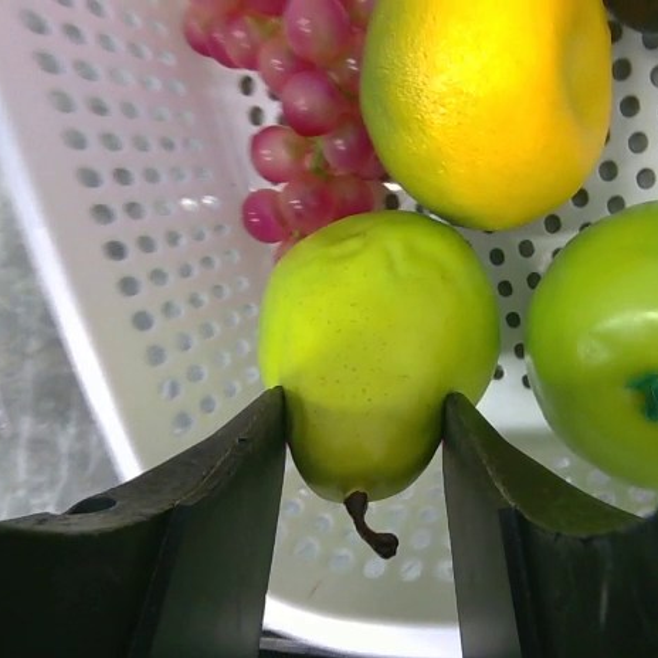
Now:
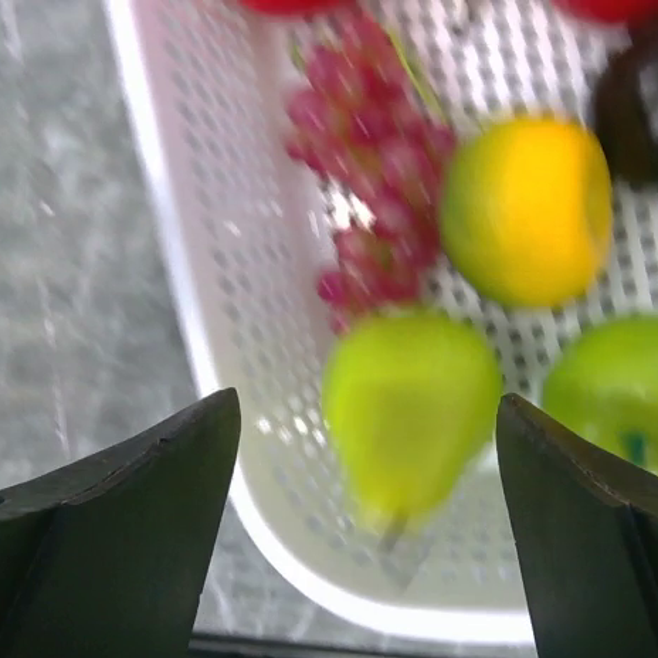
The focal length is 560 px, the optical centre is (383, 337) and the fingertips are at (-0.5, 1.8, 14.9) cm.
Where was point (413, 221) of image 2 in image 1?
[342, 107]
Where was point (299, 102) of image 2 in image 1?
out of view
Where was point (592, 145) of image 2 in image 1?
out of view
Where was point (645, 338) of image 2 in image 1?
out of view
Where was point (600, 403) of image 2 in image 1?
[599, 341]
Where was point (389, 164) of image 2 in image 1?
[295, 26]
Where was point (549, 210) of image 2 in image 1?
[501, 73]
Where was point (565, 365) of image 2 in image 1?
[552, 286]
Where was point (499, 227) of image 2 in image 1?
[427, 103]
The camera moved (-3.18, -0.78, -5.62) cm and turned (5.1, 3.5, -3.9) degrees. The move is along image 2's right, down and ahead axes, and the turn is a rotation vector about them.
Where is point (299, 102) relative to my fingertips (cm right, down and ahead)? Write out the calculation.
Same point in image 1: out of view, so can't triangulate
Depth by eye ≈ 23.7 cm
Right of the camera = (x - centre x) · depth / focal length = (299 - 383) · 23.7 / 560 = -3.6 cm
Down from the camera = (y - centre y) · depth / focal length = (102 - 337) · 23.7 / 560 = -9.9 cm
From the fingertips = (right, down, depth) - fingertips = (-3.6, -9.9, 23.7) - (-0.5, 1.8, 14.9) = (-3.1, -11.7, 8.8) cm
If I closed now, would that point be between the fingertips? no
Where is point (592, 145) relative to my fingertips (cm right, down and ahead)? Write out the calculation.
Same point in image 1: out of view, so can't triangulate
Depth by eye ≈ 19.8 cm
Right of the camera = (x - centre x) · depth / focal length = (592 - 383) · 19.8 / 560 = 7.4 cm
Down from the camera = (y - centre y) · depth / focal length = (145 - 337) · 19.8 / 560 = -6.8 cm
From the fingertips = (right, down, depth) - fingertips = (7.4, -6.8, 19.8) - (-0.5, 1.8, 14.9) = (7.9, -8.6, 4.9) cm
If I closed now, would that point be between the fingertips? no
